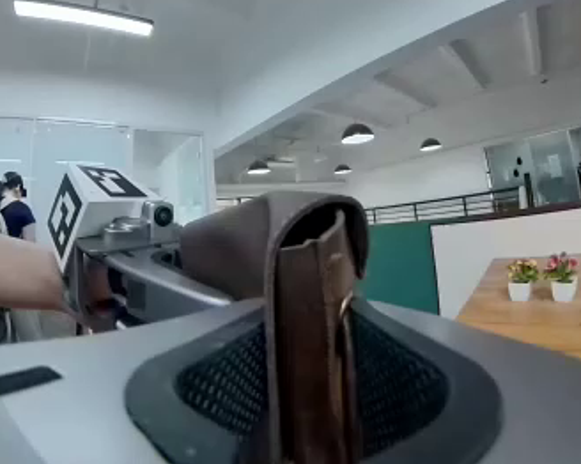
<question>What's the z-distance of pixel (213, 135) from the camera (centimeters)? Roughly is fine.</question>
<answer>Looks like 355 centimeters.</answer>
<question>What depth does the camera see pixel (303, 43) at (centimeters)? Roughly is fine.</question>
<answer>The camera is 212 centimeters from pixel (303, 43).</answer>
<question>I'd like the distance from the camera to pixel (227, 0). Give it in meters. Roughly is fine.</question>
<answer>Looks like 2.38 meters.</answer>
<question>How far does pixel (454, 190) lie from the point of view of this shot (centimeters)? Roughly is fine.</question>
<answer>About 650 centimeters from the camera.</answer>
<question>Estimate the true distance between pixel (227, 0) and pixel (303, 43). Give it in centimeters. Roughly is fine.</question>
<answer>Approximately 129 centimeters.</answer>
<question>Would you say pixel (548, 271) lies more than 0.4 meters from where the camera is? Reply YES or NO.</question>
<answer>YES</answer>
